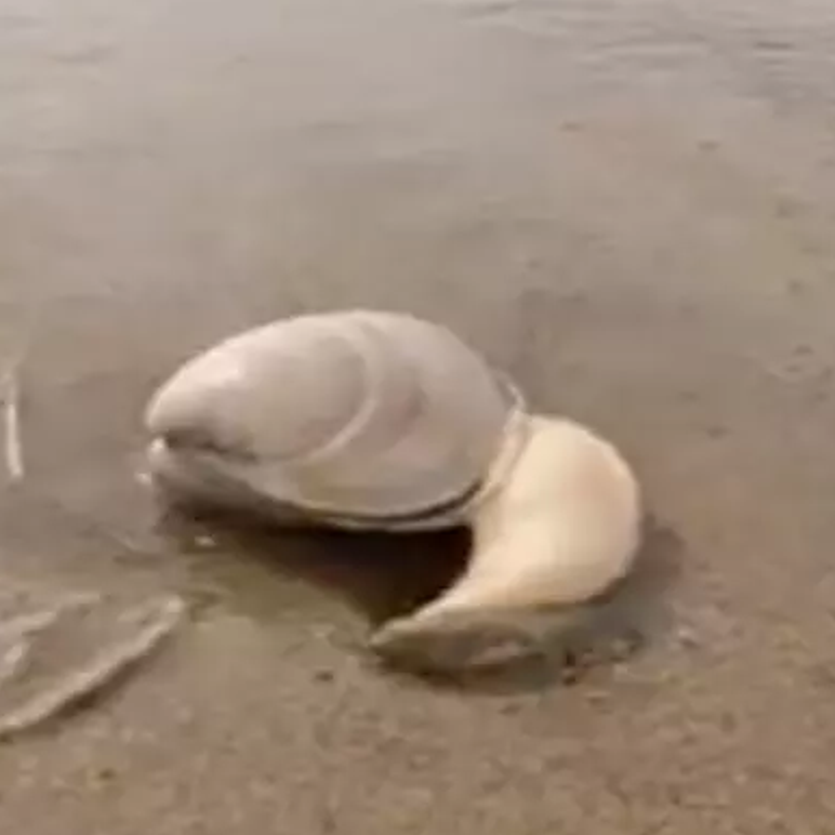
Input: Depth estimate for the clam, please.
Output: 687 mm
